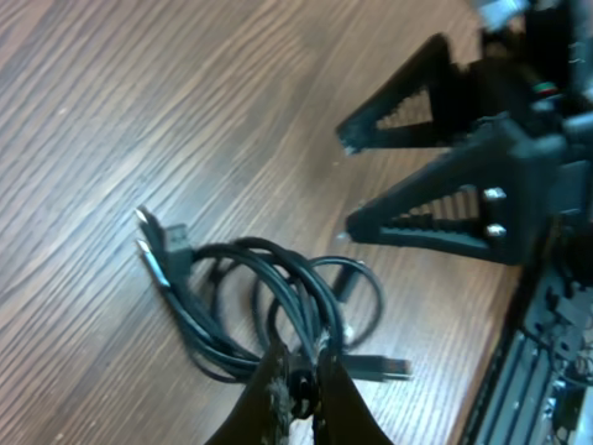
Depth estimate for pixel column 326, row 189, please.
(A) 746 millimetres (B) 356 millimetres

B

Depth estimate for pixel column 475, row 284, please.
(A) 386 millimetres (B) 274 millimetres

A

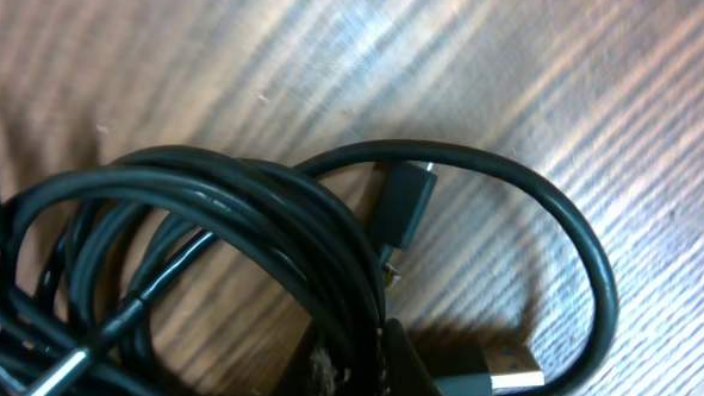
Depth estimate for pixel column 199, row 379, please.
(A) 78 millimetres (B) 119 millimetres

B

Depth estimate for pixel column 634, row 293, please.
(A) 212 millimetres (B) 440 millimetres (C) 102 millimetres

C

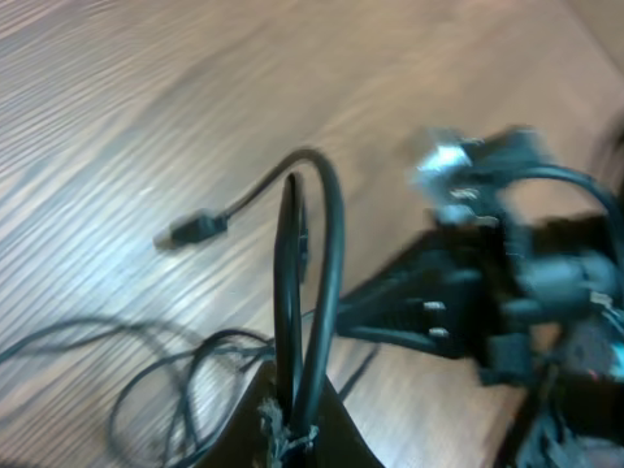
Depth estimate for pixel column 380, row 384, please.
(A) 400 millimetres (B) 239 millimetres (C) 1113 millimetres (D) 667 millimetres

A

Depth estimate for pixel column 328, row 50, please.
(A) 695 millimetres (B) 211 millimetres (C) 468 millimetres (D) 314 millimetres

C

